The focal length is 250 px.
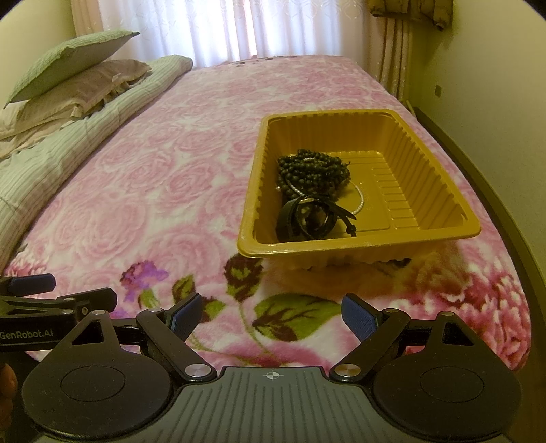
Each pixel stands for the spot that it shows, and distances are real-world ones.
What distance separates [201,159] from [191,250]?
8.32 inches

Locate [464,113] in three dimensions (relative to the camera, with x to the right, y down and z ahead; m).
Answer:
(1.238, -0.783, 1.153)

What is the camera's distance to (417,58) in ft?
4.602

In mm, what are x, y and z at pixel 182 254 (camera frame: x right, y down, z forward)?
(-101, 21, 273)

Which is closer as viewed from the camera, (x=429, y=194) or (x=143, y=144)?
(x=429, y=194)

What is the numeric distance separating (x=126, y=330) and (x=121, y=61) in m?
1.088

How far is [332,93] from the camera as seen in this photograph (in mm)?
619

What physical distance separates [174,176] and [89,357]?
383mm

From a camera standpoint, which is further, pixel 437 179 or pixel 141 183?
pixel 141 183

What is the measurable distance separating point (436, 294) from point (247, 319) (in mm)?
179

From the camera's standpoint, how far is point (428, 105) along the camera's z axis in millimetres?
1588

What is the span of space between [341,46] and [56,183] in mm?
1919

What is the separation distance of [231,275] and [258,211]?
0.230 feet

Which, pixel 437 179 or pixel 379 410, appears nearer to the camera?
pixel 379 410

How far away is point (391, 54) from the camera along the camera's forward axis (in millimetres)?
1402

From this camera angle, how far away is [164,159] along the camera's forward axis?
439mm

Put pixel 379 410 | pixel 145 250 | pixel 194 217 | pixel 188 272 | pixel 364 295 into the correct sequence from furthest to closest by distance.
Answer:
pixel 194 217 > pixel 145 250 > pixel 188 272 > pixel 364 295 > pixel 379 410

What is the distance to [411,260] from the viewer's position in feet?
0.769

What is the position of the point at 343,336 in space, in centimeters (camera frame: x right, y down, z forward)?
(5.8, 8.4, 19.4)

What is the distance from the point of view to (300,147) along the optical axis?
371mm

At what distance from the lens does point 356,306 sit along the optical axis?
10.6 cm

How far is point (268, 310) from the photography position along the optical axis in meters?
0.217

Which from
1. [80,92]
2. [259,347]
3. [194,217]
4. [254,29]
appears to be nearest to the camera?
[259,347]
